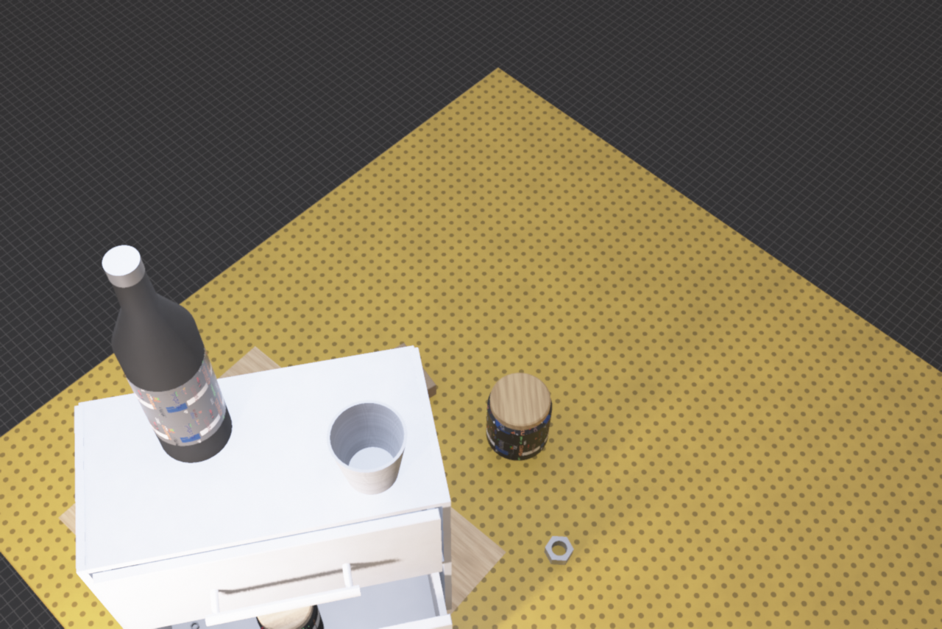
Q: Distance of the jar located at x=518, y=416 from the lens? Tell me briefly.
A: Estimated at 4.6 feet.
Q: Find the distance between point x=374, y=618 and the nut located at x=561, y=543. Tell me briefly.
A: It's about 0.8 feet.
Q: How far does the bottle located at x=166, y=364 lie from the point of view of this shot? Tell me briefly.
A: Looks like 3.1 feet.
Q: From where this photo was taken, how far away is point x=125, y=34? Tell me briefly.
A: It's 10.3 feet away.
